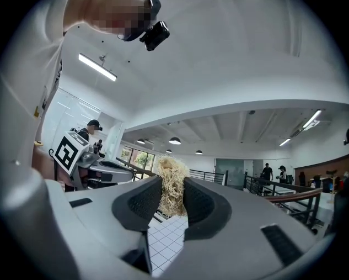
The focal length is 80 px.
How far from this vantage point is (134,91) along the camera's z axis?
268.3 centimetres

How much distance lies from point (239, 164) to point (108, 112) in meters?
6.752

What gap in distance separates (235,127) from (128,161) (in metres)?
6.551

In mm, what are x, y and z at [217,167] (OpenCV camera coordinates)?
(2778, 1762, 4947)

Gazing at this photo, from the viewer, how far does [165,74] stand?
1.992m

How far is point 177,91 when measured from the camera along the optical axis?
1701 millimetres

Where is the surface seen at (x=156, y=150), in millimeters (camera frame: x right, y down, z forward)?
(-1250, 762, 5640)

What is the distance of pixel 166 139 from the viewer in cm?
582.8

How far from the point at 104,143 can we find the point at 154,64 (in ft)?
12.331

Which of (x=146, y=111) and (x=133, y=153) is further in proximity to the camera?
(x=133, y=153)

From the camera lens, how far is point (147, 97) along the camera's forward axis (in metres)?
2.486

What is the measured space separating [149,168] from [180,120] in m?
5.039

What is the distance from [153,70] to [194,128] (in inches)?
129.30

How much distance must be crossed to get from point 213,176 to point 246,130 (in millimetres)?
3223

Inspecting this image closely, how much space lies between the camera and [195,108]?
1.289 meters

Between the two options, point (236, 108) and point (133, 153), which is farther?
point (133, 153)

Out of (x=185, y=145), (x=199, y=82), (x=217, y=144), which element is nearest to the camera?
(x=199, y=82)

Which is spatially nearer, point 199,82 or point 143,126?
point 199,82

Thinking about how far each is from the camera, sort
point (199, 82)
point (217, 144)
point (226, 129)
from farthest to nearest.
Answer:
point (217, 144) > point (226, 129) > point (199, 82)

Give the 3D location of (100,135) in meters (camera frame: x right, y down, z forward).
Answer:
(-3.330, -0.199, 3.028)

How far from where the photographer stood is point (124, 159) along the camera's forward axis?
483.6 cm

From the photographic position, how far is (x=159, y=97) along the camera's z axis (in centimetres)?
206.4

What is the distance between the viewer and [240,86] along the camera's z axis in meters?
0.941
